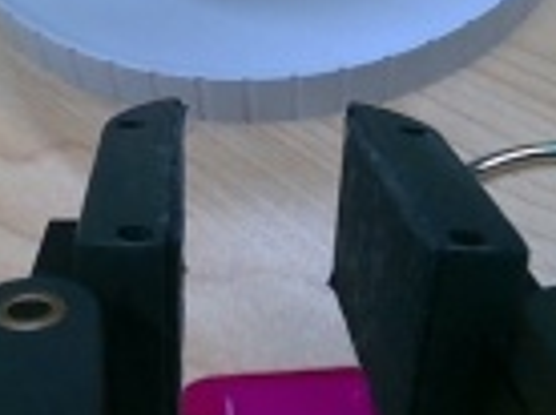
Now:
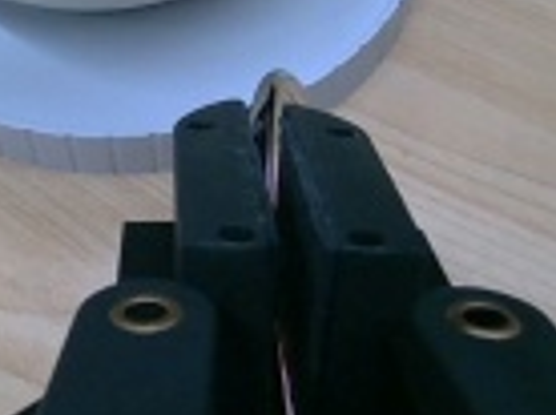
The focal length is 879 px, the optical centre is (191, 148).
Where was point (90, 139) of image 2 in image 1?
[222, 82]
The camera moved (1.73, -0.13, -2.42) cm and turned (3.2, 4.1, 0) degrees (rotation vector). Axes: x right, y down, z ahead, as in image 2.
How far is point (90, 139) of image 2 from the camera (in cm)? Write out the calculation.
Same point in image 1: (222, 82)
Lens distortion: small
Without the rotation = (222, 82) rotated by (-3.2, -4.1, 0) degrees = (159, 131)
Shift in x = 159 - 90 = 69 px
Pixels from centre = 159 - 191 = -32 px
Depth = (focal length × move right - pixels from centre × move ahead) / shift = (879 × 1.73 - (-32) × (-2.42)) / 69 = (1520.67 - 77.44) / 69 = 1443.23 / 69 = 20.9 cm
